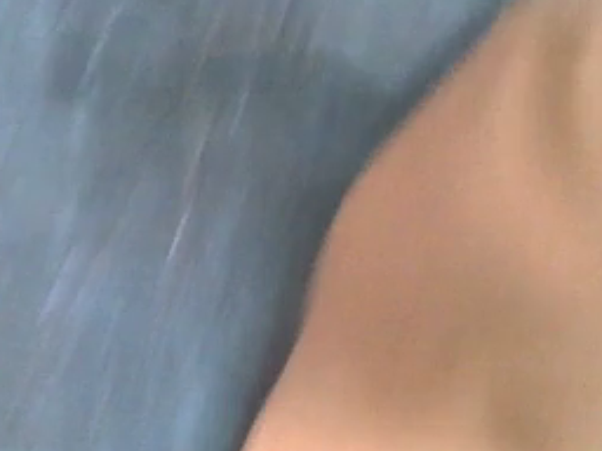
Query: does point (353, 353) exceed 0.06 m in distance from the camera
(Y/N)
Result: Y
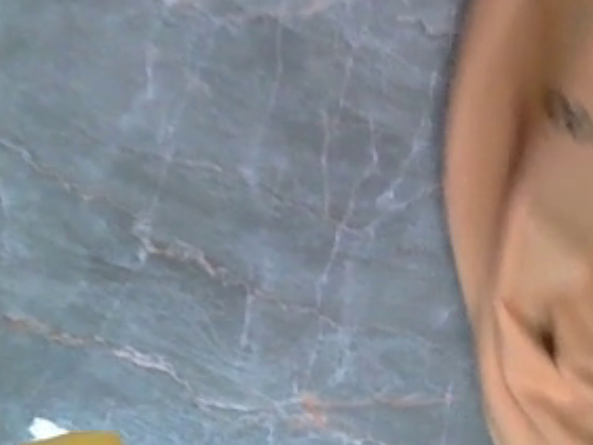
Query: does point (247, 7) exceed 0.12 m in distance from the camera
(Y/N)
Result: Y
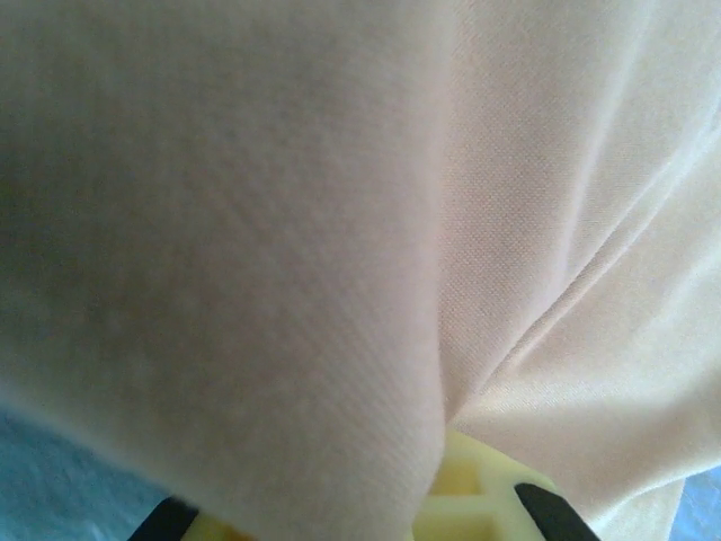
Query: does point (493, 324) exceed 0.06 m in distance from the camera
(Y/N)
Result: Y
